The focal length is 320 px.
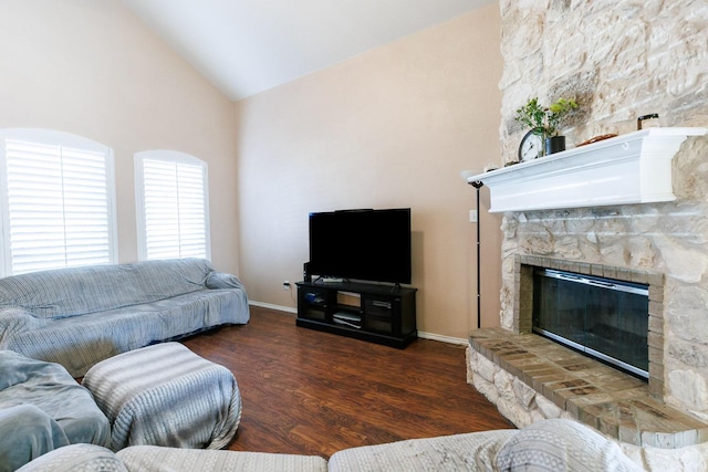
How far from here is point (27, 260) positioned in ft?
10.6

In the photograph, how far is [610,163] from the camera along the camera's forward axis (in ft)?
5.06

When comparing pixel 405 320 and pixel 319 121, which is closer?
pixel 405 320

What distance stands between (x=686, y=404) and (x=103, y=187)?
202 inches

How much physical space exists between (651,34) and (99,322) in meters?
4.31

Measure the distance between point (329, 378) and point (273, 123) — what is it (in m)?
3.57

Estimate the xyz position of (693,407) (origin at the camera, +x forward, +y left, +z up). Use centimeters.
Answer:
(138, -146, -74)

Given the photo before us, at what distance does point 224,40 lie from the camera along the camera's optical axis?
13.1 ft

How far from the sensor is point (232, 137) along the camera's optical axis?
16.7 ft

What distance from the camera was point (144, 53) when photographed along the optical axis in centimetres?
406

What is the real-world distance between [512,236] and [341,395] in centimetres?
176

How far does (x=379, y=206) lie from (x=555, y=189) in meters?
2.03

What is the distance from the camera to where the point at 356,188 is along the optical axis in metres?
3.87

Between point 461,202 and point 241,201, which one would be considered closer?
point 461,202

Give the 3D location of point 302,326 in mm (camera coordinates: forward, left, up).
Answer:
(3885, 621, -1095)

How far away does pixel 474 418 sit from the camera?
79.5 inches

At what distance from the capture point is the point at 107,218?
3.79 meters

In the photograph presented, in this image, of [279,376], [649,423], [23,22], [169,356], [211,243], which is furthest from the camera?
[211,243]

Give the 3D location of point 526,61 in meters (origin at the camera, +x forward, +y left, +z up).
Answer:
(2.33, -1.25, 1.27)

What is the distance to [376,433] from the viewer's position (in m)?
1.88

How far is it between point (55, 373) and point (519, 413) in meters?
2.69

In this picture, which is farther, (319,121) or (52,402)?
(319,121)

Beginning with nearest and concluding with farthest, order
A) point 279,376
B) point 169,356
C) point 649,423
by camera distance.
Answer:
point 649,423 < point 169,356 < point 279,376
